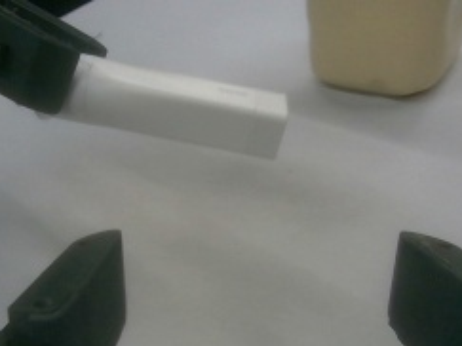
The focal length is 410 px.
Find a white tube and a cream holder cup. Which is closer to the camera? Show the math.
White tube: pixel (183, 109), depth ≈ 14.4 cm
Cream holder cup: pixel (385, 42), depth ≈ 23.4 cm
Compare the depths: 14.4 < 23.4
Answer: white tube
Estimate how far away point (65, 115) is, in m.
0.146
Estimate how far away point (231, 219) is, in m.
0.222
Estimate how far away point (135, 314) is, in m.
0.194
